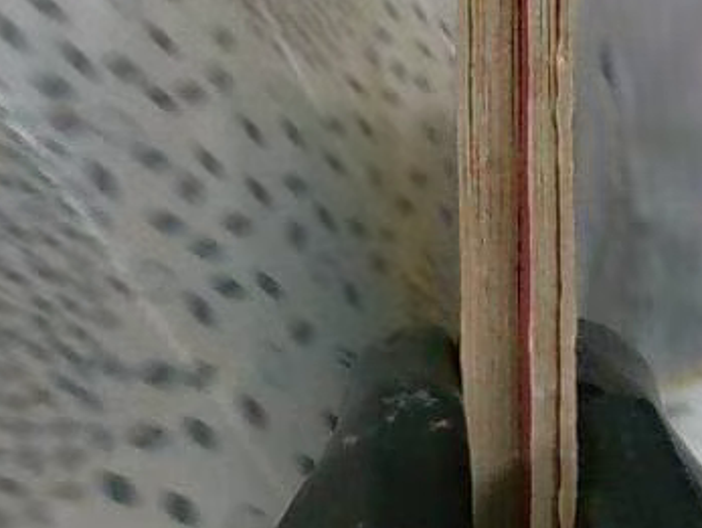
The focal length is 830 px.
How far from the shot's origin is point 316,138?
223mm

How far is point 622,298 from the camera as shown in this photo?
243mm

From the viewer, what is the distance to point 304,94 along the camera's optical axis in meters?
0.226

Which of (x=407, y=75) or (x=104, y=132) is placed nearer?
(x=104, y=132)

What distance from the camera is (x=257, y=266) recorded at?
194 mm

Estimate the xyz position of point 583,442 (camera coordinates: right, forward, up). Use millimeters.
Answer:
(19, 64, -14)

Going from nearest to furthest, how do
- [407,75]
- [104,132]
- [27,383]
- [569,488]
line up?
[569,488] < [27,383] < [104,132] < [407,75]

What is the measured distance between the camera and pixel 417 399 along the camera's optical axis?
2.71 inches

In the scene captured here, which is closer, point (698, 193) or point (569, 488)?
point (569, 488)

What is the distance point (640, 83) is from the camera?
0.843 ft

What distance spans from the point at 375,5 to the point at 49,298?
150 millimetres

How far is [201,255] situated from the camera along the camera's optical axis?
0.184 metres

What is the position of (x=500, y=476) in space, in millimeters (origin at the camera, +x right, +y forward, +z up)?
(12, 63, -17)

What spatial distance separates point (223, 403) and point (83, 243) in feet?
0.139

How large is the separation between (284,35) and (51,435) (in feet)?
0.411

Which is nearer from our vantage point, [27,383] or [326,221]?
[27,383]

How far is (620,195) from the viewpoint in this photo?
25.4cm

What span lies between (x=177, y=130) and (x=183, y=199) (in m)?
0.017

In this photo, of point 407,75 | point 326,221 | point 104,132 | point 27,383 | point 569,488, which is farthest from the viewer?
point 407,75

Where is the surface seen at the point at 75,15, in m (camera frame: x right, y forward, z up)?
(-0.058, 0.184, 0.052)

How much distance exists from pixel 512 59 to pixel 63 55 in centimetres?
13.1

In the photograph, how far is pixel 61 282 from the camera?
161 millimetres

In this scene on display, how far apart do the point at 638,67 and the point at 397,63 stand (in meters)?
0.077
